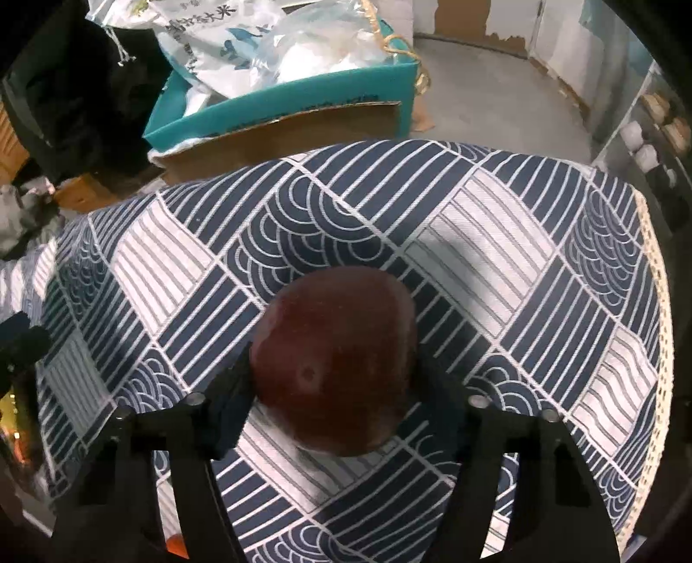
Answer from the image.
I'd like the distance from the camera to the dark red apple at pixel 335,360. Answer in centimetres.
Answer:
8.1
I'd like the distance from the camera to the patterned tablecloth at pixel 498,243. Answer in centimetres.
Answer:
12.8
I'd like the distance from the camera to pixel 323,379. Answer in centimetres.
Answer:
8.0
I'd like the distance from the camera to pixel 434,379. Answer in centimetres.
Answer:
8.6
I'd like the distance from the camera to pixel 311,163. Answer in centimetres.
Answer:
14.2
